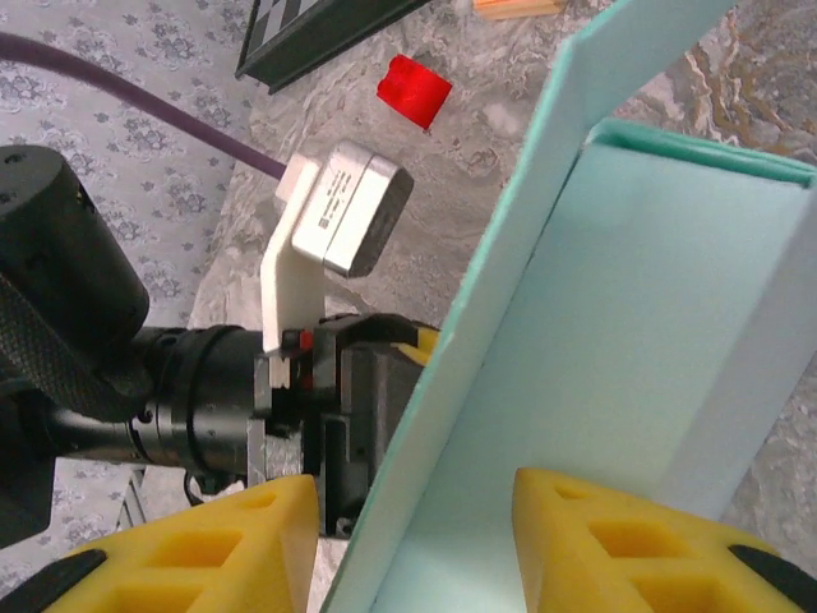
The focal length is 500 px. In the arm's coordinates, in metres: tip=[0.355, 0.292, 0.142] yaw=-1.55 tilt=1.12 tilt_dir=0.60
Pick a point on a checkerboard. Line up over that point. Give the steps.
Checkerboard: at (319, 31)
Where the gripper would land: (685, 502)
Error right in the image ≈ -0.198 m
Error up in the image ≈ 0.390 m
Image right, in the arm's axes = (cos(yaw), sin(yaw)) = (cos(-1.55), sin(-1.55)) = (0.021, -1.000)
Image up, in the arm's axes = (-sin(yaw), cos(yaw)) = (1.000, 0.021)
Move = error right · image right + error up · image up = -0.198 · (0.021, -1.000) + 0.390 · (1.000, 0.021) = (0.386, 0.206) m
Target = tip + move = (0.355, 0.292) + (0.386, 0.206) = (0.741, 0.498) m
Distance to move = √(0.386² + 0.206²) = 0.438 m
Lined up before the move (within 0.02 m)? 0.438 ≥ 0.02, so no
